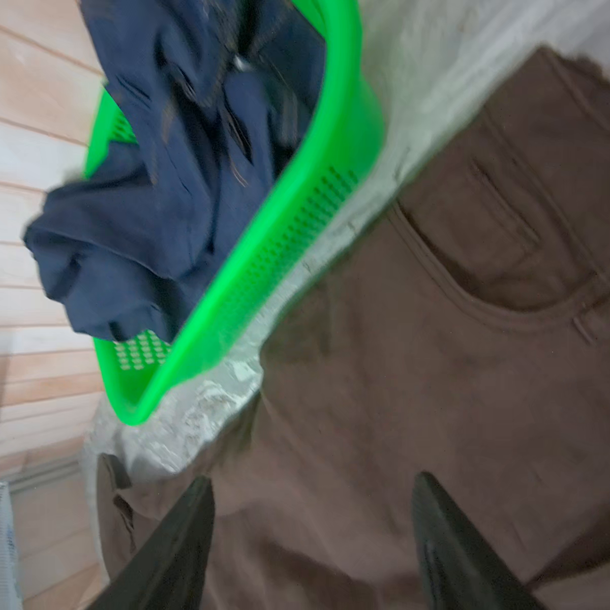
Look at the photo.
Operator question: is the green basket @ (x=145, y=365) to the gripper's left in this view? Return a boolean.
True
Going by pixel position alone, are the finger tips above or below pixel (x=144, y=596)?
Above
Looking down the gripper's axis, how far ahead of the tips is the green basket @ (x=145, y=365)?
Around 9.3 inches
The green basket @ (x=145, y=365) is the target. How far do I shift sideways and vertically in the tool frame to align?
Left 6.8 inches, down 5.3 inches
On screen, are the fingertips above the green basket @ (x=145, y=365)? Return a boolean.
False
